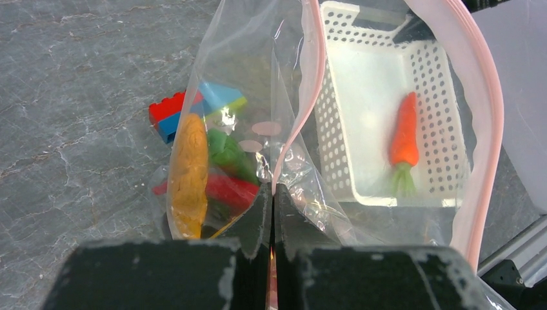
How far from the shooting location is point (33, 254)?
0.873 ft

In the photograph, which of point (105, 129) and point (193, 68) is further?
point (193, 68)

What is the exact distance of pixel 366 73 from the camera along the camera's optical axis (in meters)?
0.48

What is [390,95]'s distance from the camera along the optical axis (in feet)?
1.60

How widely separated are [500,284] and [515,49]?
0.47 m

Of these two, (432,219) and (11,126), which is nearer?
(11,126)

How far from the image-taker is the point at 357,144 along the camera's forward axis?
1.471 ft

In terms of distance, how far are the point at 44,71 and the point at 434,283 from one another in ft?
1.37

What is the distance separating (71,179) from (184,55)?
20.8 cm

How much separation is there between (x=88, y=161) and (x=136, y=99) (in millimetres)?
92

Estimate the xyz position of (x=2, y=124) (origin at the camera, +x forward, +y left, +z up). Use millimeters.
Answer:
(287, 285, 33)

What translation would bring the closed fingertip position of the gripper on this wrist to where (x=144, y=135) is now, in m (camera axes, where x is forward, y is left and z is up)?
(0.186, 0.159, 0.043)

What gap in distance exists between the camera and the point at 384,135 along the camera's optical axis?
0.47 meters

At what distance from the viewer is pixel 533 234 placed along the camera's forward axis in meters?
0.55

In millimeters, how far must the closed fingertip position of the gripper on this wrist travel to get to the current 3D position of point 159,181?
225

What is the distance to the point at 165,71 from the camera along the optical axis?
369mm

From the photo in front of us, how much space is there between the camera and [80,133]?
1.020 ft

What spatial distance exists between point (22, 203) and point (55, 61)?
0.540 ft

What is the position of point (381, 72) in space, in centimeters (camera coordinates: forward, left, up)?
(49.1, -18.3, 14.8)

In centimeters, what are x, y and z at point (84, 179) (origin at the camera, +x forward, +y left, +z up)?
(29.9, 21.0, -2.5)

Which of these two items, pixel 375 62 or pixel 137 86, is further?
pixel 375 62

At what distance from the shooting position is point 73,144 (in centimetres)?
30.5

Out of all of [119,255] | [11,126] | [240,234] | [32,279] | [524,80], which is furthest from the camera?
[524,80]

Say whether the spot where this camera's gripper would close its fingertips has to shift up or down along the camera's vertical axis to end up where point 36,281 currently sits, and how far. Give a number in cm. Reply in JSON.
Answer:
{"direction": "down", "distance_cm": 10.0}

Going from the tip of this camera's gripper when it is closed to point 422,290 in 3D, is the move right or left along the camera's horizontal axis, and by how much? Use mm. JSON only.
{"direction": "right", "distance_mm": 18}

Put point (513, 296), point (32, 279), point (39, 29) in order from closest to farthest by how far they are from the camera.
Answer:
point (32, 279) < point (39, 29) < point (513, 296)

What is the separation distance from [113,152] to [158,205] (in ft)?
0.26
